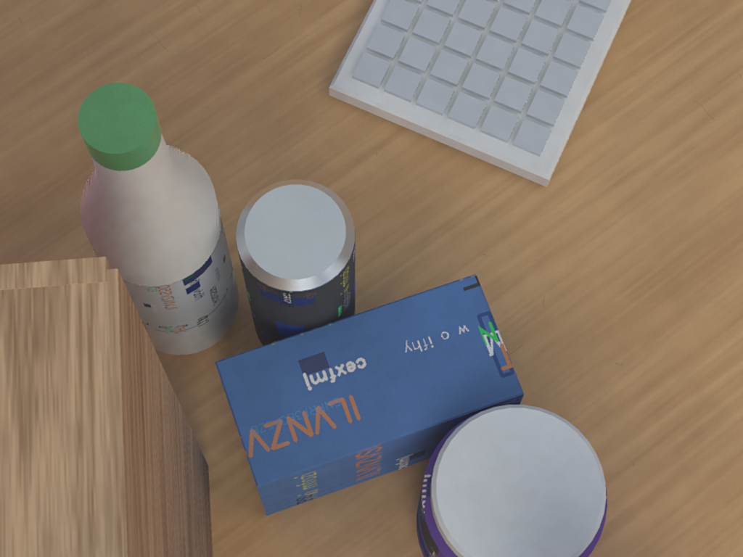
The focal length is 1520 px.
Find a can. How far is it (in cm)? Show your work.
Location: (297, 258)
Edges: (242, 269), (354, 245)
Span in pixels = sqrt((354 - 242)^2 + (269 - 245)^2) = 115 px
Real span ≈ 5.1 cm
Depth = focal length * real span / span in pixels = 1520 * 5.1 / 115 = 67.4 cm
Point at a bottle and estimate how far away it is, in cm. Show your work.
Location: (156, 222)
Edges: (92, 246), (213, 189)
Span in pixels = sqrt((213 - 92)^2 + (246 - 189)^2) = 134 px
Real span ≈ 5.8 cm
Depth = focal length * real span / span in pixels = 1520 * 5.8 / 134 = 65.8 cm
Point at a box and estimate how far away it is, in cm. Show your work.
Location: (366, 392)
Edges: (240, 438), (505, 348)
Span in pixels = sqrt((505 - 240)^2 + (438 - 348)^2) = 280 px
Real span ≈ 13.0 cm
Depth = focal length * real span / span in pixels = 1520 * 13.0 / 280 = 70.6 cm
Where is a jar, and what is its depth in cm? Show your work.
Location: (512, 488)
Edges: (423, 480), (604, 480)
Span in pixels = 604 - 423 = 181 px
Real span ≈ 8.2 cm
Depth = focal length * real span / span in pixels = 1520 * 8.2 / 181 = 68.9 cm
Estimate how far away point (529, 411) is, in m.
0.685
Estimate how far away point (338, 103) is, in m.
0.841
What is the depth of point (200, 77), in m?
0.845
